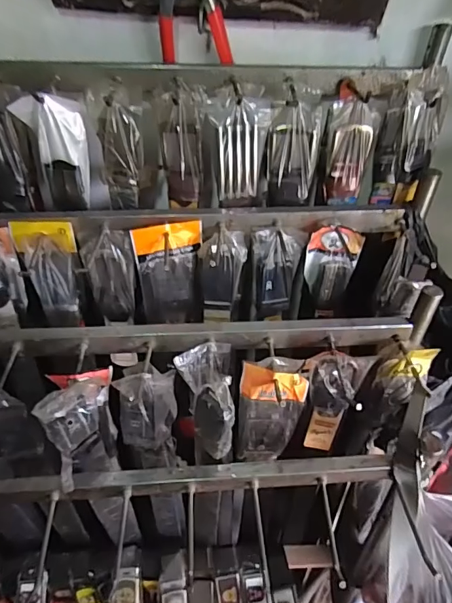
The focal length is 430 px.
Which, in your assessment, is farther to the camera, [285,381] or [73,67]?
[73,67]

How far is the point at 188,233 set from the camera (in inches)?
20.29

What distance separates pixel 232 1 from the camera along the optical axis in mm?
483

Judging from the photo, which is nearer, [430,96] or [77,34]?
[430,96]

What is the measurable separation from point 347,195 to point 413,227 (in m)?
0.09

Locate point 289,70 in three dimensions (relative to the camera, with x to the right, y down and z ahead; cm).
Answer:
(7.8, -28.4, 52.5)

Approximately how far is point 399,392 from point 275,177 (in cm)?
29.5

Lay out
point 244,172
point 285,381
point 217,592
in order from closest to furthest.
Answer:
point 285,381 → point 244,172 → point 217,592

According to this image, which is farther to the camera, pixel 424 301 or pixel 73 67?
pixel 73 67

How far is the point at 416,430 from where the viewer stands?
0.42 m

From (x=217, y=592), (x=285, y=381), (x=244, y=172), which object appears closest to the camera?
(x=285, y=381)

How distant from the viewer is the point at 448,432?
0.57 m

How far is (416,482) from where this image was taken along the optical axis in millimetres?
428

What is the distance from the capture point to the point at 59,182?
506 mm

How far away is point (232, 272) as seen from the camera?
525 millimetres

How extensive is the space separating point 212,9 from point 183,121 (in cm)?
12.2

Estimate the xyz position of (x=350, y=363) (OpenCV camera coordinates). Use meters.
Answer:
(0.136, 0.068, 0.466)

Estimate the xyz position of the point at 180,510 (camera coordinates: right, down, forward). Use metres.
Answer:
(-0.071, 0.326, 0.663)

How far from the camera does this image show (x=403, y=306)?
525 mm

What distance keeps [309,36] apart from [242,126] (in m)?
0.17

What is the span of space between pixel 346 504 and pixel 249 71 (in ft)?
2.23

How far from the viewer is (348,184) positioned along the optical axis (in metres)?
0.54

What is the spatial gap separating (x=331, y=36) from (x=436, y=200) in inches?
11.08
